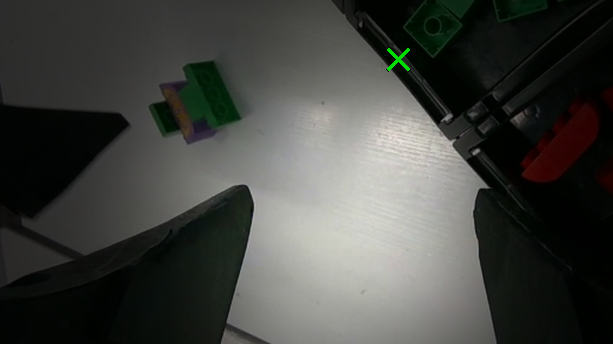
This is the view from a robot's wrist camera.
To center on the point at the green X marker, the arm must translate right.
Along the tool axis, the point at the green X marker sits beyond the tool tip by 16.9 cm.
